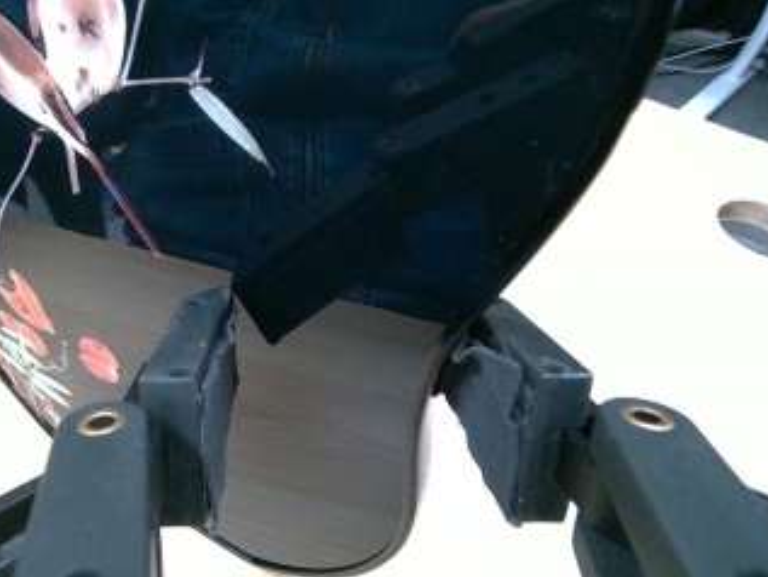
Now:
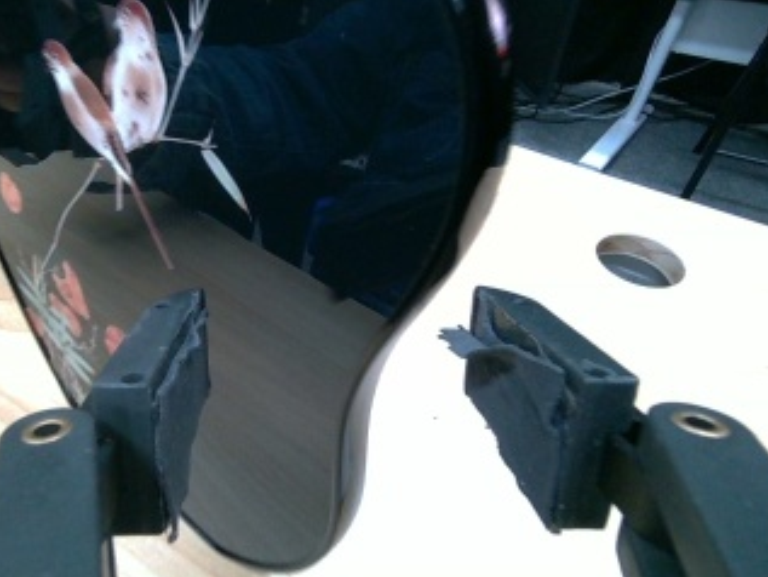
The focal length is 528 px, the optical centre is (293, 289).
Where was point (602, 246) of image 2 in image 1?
[722, 210]
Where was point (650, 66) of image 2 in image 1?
out of view
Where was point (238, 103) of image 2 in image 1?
moved
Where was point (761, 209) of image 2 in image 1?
out of view
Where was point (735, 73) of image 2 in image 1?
out of view
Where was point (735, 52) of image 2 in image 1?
out of view
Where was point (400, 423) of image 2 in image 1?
hidden
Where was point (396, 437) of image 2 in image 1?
hidden
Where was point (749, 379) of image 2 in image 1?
out of view
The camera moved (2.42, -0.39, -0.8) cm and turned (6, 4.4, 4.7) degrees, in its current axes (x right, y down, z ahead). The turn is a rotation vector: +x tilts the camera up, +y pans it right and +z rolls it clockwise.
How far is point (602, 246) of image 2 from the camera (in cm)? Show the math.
In image 1: (722, 210)
Lens distortion: small
With the camera's turn undone = (722, 210) rotated by (-6, -4.4, -4.7) degrees = (649, 238)
Parallax in x = 649 - 602 = 47 px
Pixels from centre = 649 - 293 = 356 px
Depth = (focal length · move right - pixels from centre · move ahead) / parallax = (528 · 2.42 - 356 · (-0.8)) / 47 = (1277.76 - (-284.8)) / 47 = 1562.56 / 47 = 33.2 cm
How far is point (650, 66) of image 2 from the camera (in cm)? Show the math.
In image 1: out of view, so can't triangulate
Estimated depth ≈ 154.1 cm
